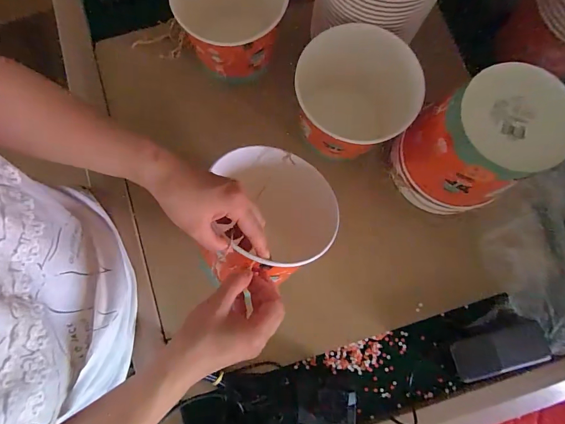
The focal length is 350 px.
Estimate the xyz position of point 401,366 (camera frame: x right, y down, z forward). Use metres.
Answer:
(0.175, 0.227, 0.538)

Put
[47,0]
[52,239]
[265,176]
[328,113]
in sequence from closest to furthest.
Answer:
[52,239] → [265,176] → [328,113] → [47,0]

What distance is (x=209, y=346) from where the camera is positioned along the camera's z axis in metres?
0.303

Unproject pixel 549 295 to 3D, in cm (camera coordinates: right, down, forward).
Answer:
(37.1, 11.6, 51.5)

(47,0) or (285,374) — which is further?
(47,0)

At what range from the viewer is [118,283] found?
407 millimetres

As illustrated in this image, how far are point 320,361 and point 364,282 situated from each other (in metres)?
0.134

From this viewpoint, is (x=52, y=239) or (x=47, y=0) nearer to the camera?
(x=52, y=239)

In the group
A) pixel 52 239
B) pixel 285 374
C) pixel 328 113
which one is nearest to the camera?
pixel 52 239

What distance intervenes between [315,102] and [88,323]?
44.2cm

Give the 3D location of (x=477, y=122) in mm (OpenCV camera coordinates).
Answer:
(216, -100, 401)

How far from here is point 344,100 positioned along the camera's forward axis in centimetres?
55.8

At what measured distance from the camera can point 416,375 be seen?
53.5 cm

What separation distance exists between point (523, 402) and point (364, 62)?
0.538 metres

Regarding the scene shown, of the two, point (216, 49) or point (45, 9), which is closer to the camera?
point (216, 49)

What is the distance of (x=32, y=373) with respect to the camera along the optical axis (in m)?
0.249

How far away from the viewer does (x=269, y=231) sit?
46.5cm

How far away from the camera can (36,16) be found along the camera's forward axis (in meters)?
0.659

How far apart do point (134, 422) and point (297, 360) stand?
0.283m

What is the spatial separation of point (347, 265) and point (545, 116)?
1.023 ft

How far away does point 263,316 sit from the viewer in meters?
0.328

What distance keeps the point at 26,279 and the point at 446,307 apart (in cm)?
52.3

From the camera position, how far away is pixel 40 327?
264mm
